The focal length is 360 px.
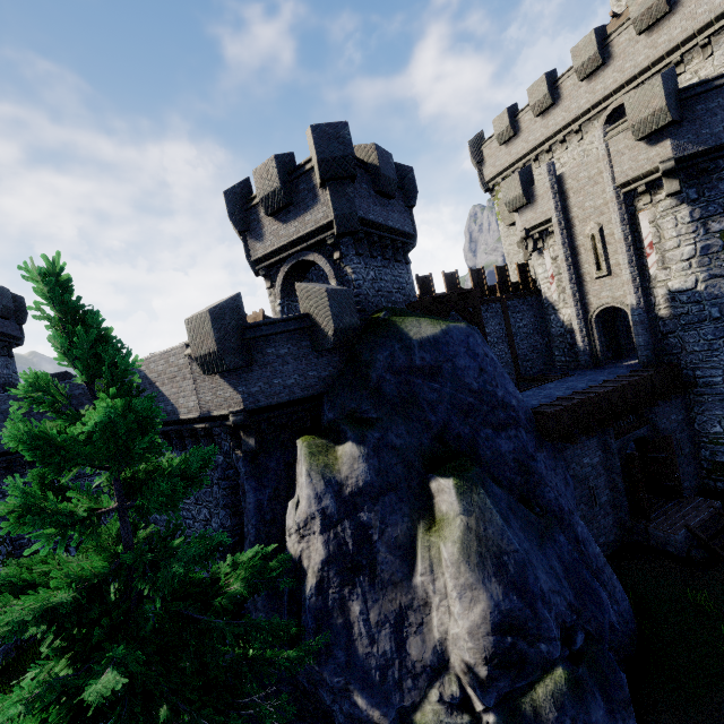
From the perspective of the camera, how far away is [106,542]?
7258 mm

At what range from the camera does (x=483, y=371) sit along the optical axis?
12070mm

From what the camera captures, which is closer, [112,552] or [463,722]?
[112,552]

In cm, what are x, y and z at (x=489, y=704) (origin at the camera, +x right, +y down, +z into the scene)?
(254, 684, 724)

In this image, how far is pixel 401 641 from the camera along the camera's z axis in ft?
26.4

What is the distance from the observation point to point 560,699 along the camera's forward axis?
23.4 ft

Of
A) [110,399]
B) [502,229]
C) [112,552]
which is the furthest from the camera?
[502,229]

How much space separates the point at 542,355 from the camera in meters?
22.6

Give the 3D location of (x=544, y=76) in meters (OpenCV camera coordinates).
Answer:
(11.12, -17.38, 22.03)

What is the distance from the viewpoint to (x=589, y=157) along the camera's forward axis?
1780 centimetres

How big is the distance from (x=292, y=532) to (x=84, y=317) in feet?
22.2

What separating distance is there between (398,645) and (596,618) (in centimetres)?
472

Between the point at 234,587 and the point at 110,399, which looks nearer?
the point at 110,399

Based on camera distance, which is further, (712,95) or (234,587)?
(712,95)

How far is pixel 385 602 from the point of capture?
27.5 ft

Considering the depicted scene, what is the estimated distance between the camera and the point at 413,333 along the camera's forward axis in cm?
1234

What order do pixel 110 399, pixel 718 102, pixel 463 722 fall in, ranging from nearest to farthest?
pixel 110 399
pixel 463 722
pixel 718 102

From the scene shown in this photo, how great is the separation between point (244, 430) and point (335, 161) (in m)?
9.58

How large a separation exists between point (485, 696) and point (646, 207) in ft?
63.1

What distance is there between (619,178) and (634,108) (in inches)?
105

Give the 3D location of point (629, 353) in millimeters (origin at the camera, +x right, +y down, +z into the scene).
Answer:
(15012, -476, 20312)

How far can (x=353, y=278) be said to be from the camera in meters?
13.6

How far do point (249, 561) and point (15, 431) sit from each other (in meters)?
4.84
